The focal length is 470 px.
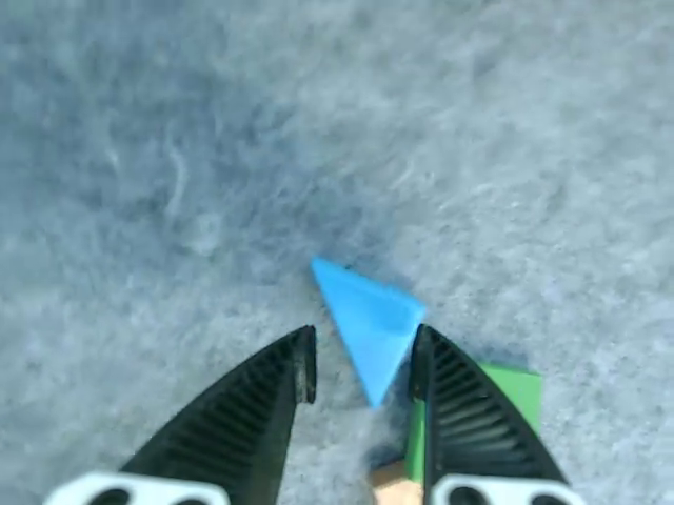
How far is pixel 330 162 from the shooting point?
5.07 inches

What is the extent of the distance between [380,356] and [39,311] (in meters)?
0.093

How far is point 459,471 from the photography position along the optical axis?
7.9cm

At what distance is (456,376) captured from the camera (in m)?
0.103

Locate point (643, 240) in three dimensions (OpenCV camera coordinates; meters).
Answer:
(0.088, -0.004, 0.143)

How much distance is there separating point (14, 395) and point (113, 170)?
0.070 meters

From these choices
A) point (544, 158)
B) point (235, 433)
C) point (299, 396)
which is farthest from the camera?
point (544, 158)

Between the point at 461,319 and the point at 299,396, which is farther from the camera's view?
the point at 461,319

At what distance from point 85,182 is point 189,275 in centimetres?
3.5

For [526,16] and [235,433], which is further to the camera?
[526,16]

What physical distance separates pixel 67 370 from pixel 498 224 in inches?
5.04

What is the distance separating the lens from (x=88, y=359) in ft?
0.434

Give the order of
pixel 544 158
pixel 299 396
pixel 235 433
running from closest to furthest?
pixel 235 433 < pixel 299 396 < pixel 544 158

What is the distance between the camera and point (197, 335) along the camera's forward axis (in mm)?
134

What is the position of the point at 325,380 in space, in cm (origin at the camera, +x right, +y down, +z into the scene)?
(-0.7, 3.8, 14.2)

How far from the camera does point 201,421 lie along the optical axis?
0.088 metres

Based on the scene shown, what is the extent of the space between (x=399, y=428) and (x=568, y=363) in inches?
2.21

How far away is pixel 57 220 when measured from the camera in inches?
4.91

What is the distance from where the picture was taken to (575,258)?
14.2 centimetres

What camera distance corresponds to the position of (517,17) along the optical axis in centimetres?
12.6

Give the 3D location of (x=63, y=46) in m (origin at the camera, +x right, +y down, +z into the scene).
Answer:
(-0.070, -0.051, 0.116)

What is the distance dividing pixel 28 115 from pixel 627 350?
7.17 inches
